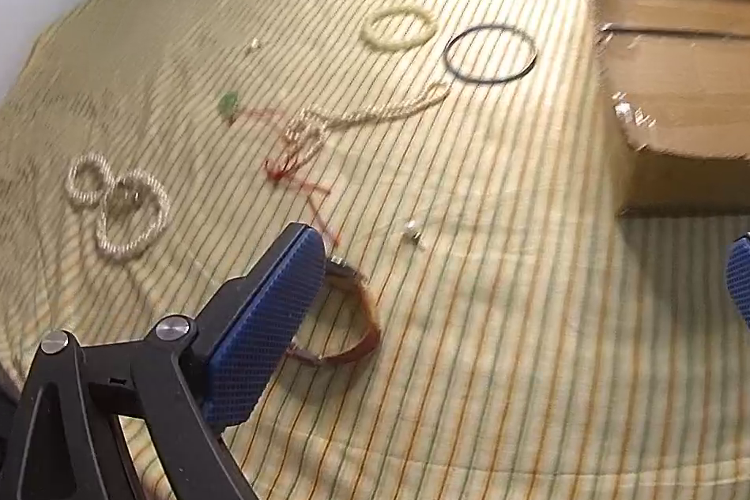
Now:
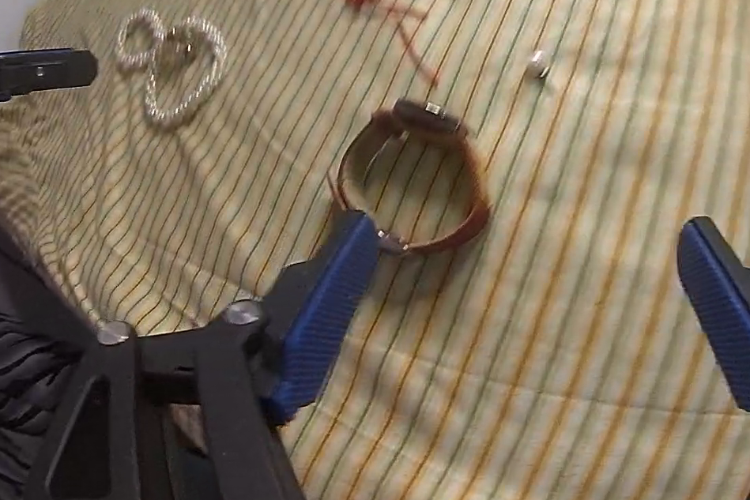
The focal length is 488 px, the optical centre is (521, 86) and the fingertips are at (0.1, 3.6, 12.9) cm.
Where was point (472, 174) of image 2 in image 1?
[366, 309]
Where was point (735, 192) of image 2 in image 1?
[562, 314]
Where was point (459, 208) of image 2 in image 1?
[357, 331]
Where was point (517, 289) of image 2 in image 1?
[403, 389]
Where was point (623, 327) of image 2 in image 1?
[485, 414]
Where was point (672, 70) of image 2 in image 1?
[512, 231]
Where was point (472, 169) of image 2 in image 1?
[366, 305]
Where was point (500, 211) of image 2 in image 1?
[388, 334]
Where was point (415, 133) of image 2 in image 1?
[323, 278]
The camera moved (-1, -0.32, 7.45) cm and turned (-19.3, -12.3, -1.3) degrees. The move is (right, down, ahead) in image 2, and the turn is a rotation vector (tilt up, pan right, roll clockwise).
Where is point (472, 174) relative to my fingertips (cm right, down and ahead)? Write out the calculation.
Match in image 1: (366, 309)
Lens distortion: too large to triangulate
Depth by eye ≈ 17.6 cm
Right of the camera = (x - centre x) * depth / focal length = (472 - 521) * 17.6 / 488 = -1.8 cm
Down from the camera = (y - centre y) * depth / focal length = (174 - 86) * 17.6 / 488 = 3.2 cm
Offset = (right, down, depth) - fingertips = (-1.8, 3.2, 17.6) - (0.1, 3.6, 12.9) = (-1.9, -0.4, 4.7) cm
Would the fingertips close on that exact spot? no
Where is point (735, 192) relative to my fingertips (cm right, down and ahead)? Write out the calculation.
Match in image 1: (562, 314)
Lens distortion: too large to triangulate
Depth by eye ≈ 16.6 cm
Right of the camera ≈ 7.9 cm
Down from the camera ≈ 3.9 cm
Offset = (right, down, depth) - fingertips = (7.9, 3.9, 16.6) - (0.1, 3.6, 12.9) = (7.8, 0.3, 3.7) cm
Would the fingertips close on that exact spot? no
